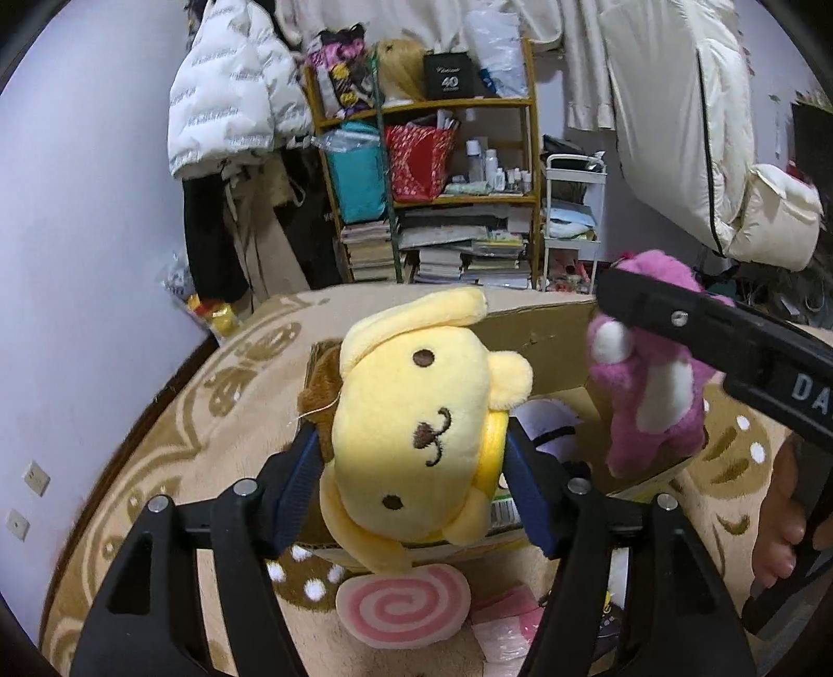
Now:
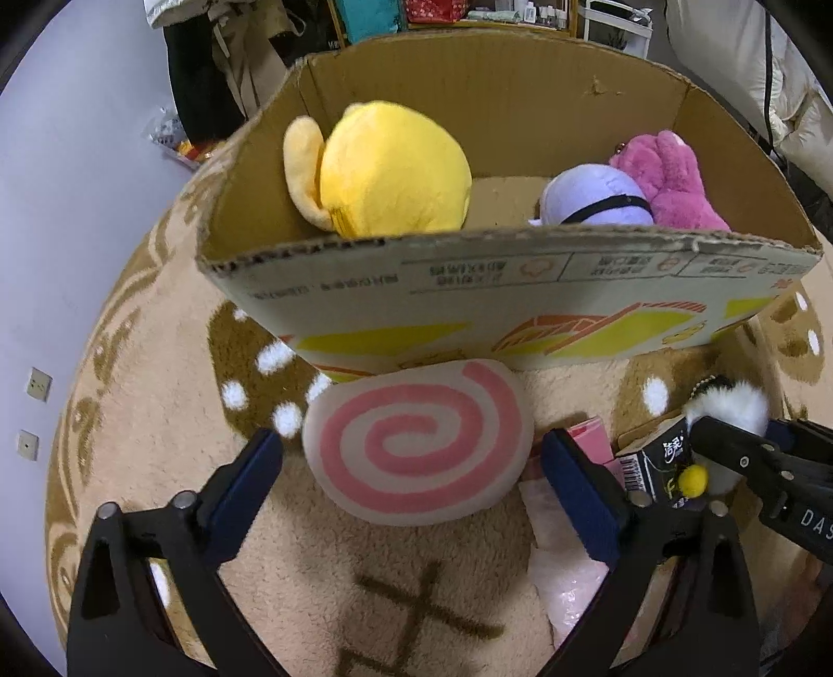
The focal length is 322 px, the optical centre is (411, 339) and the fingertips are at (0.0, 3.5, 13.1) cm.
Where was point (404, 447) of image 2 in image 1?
[395, 610]
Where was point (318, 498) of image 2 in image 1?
[338, 637]
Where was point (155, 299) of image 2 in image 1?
[194, 481]
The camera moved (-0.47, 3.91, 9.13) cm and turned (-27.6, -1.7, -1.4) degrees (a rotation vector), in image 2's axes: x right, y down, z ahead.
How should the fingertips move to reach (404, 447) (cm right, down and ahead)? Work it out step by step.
Match in image 1: (395, 610)
Lens distortion: too large to triangulate
Estimated depth: about 9.5 cm
Right of the camera = (x - centre x) * depth / focal length = (404 - 411) * 9.5 / 322 = -0.2 cm
Down from the camera = (y - centre y) * depth / focal length = (447 - 339) * 9.5 / 322 = 3.2 cm
Offset = (right, down, depth) - fingertips = (-0.2, 3.2, 9.5) - (0.0, 3.5, 13.1) = (-0.2, -0.3, -3.6) cm
Is that point where the fingertips would close? maybe
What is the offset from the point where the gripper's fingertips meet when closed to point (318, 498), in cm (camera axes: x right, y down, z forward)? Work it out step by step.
Match in image 1: (338, 637)
Lens distortion: too large to triangulate
Estimated depth: about 13.9 cm
Right of the camera: about -4.6 cm
Down from the camera: about 7.7 cm
Offset = (right, down, depth) - fingertips = (-4.6, 7.7, 13.9) - (0.0, 3.5, 13.1) = (-4.6, 4.2, 0.8) cm
Is that point where the fingertips would close? no
